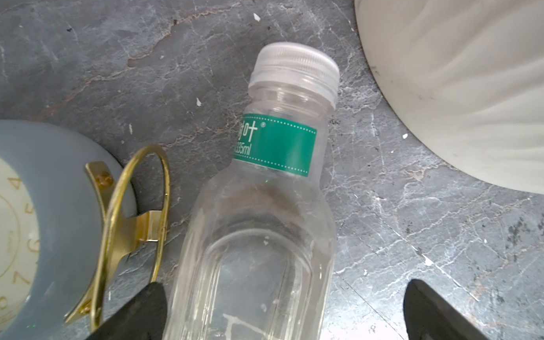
1. Which is farther out, the bottle at pixel (256,252) or the point at (30,14)?
the point at (30,14)
2. Let me know the depth of the point at (77,270). (in inches)
~4.2 in
3. Say the depth of the point at (245,331). (in inches)
~3.8 in
4. Give the depth of the point at (305,122) relative to the camera. (in inches)
~4.1 in
5. Depth reading at the point at (159,103), in inches?
~5.9 in
6. Where along the depth axis is the point at (400,120), counting from the camera, in inches?
~5.9 in
